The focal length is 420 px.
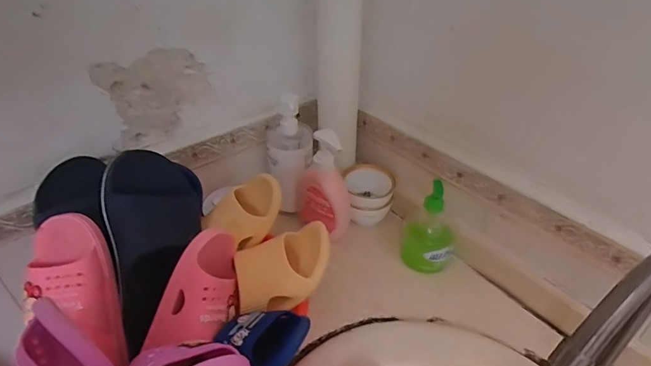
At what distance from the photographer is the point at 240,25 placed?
2.521 ft

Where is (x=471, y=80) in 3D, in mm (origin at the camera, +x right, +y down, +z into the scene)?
(238, -167, 690)

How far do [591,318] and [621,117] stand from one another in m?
0.400

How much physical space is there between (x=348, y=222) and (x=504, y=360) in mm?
319

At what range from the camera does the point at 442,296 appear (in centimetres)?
67.2

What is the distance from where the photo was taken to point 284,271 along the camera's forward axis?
544mm

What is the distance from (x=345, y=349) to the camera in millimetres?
583

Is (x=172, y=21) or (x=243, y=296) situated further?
(x=172, y=21)

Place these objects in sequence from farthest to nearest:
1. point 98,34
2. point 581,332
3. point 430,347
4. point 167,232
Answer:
point 98,34, point 430,347, point 167,232, point 581,332

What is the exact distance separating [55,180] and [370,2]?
0.538 meters

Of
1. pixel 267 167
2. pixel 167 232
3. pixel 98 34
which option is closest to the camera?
pixel 167 232

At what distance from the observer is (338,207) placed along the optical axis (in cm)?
72.1

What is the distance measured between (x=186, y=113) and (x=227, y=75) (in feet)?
0.490

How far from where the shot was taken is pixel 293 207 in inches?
31.29

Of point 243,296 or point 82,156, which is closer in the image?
point 243,296

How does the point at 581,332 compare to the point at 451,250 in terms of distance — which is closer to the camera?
the point at 581,332

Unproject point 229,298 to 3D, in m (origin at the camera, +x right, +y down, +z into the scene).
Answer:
(-0.118, 0.141, 0.519)

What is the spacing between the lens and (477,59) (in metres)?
0.690

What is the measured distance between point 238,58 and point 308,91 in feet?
0.500

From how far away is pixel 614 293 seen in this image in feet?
0.933

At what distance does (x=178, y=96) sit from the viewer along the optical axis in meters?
0.682

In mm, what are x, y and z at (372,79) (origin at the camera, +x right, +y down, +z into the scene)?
(83, -182, 748)

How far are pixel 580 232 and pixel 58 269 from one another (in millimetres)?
645
